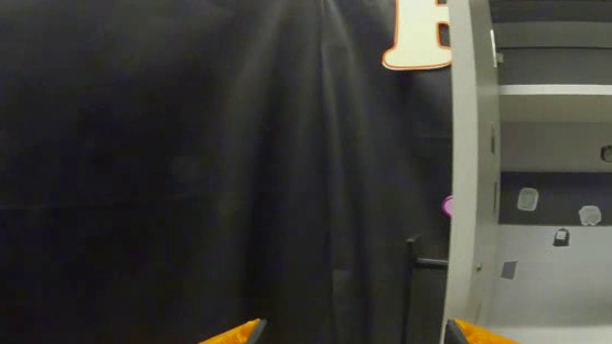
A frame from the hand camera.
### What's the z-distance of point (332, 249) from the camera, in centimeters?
Close to 89.1 centimeters.

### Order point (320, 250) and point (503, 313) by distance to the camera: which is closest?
Pretty sure it's point (503, 313).

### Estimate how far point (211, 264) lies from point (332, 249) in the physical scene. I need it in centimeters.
Roughly 37.5 centimeters.

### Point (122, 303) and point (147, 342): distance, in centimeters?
I get 8.8 centimeters.

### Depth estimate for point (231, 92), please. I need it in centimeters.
Roughly 67.2 centimeters.

